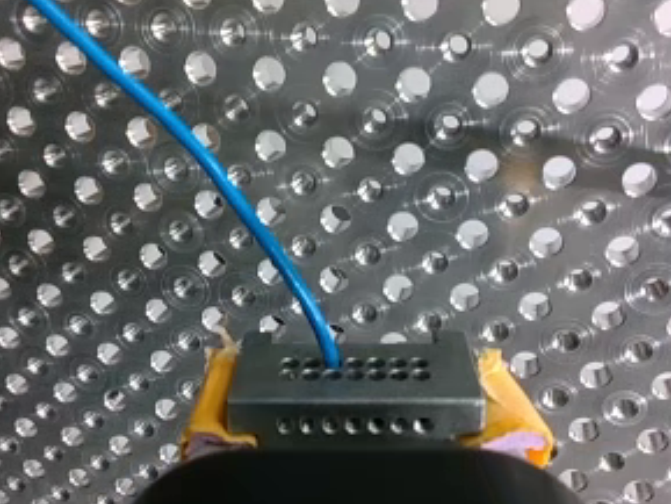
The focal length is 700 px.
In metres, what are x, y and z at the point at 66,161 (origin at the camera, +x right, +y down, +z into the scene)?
(-0.084, -0.028, 0.221)

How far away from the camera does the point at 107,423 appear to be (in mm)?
260

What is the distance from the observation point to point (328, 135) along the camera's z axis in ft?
0.648

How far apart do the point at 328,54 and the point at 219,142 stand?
42mm

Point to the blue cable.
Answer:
(207, 156)

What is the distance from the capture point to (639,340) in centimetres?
19.9

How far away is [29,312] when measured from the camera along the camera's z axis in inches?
9.77

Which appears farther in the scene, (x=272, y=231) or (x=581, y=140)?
(x=272, y=231)

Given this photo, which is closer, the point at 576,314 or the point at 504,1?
the point at 504,1

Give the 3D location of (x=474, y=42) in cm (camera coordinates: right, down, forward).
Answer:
(3.5, -5.3, 17.9)

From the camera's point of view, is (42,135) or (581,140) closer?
(581,140)

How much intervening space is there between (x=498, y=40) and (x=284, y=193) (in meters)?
0.073

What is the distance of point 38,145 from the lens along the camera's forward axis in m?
0.221

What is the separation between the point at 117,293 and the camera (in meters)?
0.236

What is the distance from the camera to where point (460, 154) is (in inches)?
7.51

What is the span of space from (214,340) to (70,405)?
69 mm

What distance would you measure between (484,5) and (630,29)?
0.035 meters

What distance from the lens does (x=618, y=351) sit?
0.202 m
